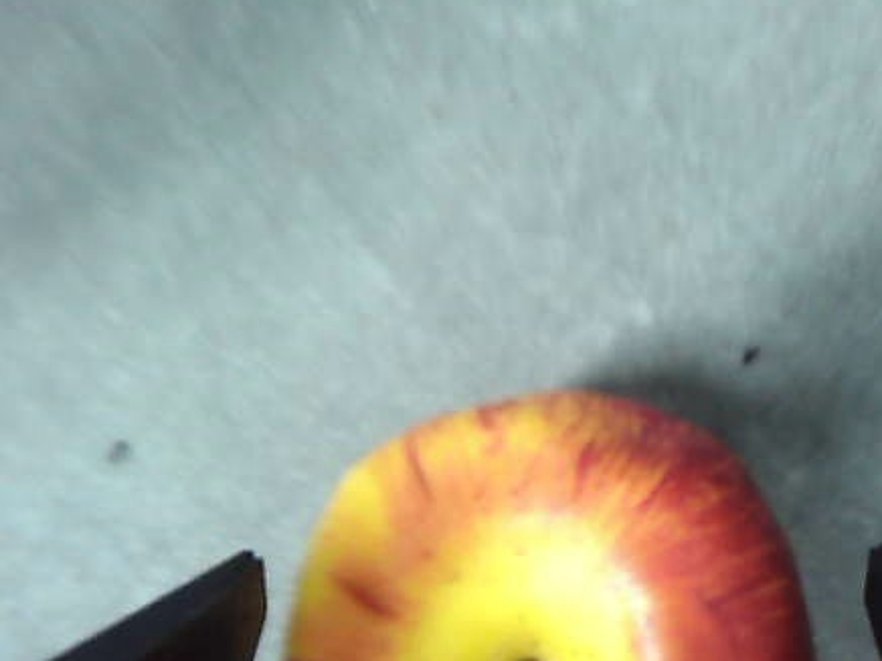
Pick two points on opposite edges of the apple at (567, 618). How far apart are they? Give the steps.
Real size ≈ 6.1 cm
Opposite edges: (292, 618), (806, 618)
Size in the image = 806 − 292 = 514 px
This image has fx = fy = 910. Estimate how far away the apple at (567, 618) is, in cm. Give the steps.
Distance from the camera = focal length × real size ÷ size in the image = 910 × 6.1 ÷ 514 = 10.8 cm
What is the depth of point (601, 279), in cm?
17.0
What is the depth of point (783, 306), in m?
0.166
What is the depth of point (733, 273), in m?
0.167
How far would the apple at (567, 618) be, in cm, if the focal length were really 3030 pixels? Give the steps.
Distance from the camera = focal length × real size ÷ size in the image = 3030 × 6.1 ÷ 514 = 36.0 cm
